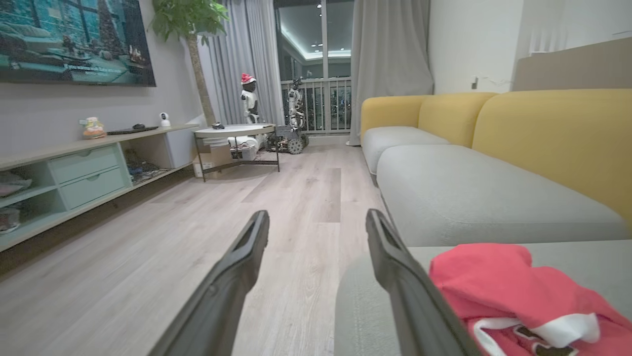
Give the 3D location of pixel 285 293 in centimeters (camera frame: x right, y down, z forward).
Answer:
(-10.8, 42.1, 90.4)

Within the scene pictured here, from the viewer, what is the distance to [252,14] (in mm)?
3389

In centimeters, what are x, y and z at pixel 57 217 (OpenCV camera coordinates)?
(-140.6, 20.7, 130.8)

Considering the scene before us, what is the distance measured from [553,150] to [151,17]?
3360 mm

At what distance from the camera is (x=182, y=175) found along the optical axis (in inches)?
101.35

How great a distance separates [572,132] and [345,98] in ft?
10.151

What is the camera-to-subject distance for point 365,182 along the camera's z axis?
2.000 metres

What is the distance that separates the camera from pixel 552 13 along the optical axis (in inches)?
57.22

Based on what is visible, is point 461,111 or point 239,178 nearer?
point 461,111

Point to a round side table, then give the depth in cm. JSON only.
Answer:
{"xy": [237, 133], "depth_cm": 218.8}

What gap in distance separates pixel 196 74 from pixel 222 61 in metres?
0.882

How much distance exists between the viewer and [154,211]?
1.734 metres

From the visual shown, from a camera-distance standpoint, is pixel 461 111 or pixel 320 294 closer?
pixel 320 294

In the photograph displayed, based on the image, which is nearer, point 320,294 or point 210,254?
point 320,294

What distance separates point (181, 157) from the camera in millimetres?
2210

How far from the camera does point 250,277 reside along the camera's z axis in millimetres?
91

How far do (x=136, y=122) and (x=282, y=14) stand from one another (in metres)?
2.658

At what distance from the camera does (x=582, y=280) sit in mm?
385
